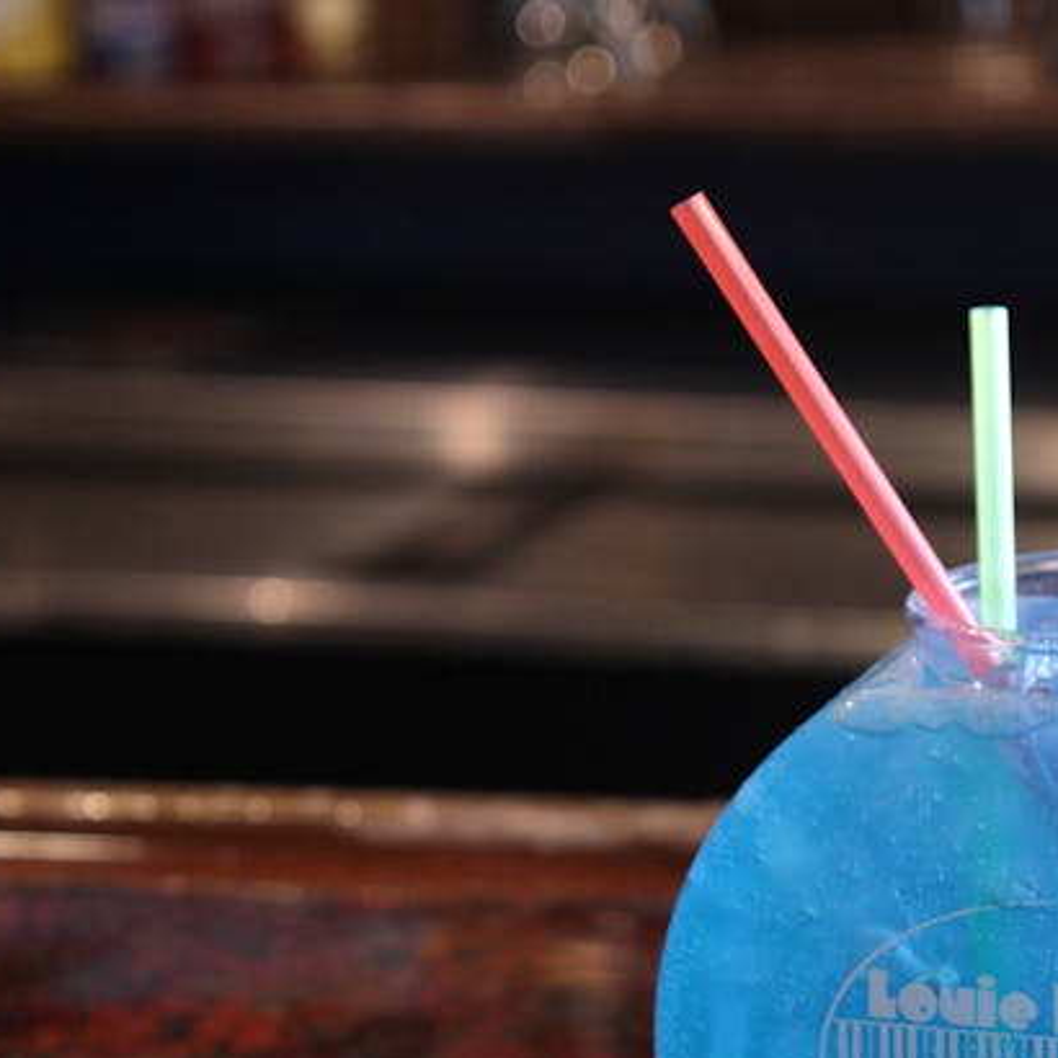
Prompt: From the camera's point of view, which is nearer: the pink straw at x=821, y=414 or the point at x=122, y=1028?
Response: The pink straw at x=821, y=414.

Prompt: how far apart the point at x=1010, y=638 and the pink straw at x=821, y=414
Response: 5.6 cm.

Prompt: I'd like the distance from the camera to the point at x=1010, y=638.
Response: 103.4 cm.

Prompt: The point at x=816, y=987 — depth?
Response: 104.3 cm.

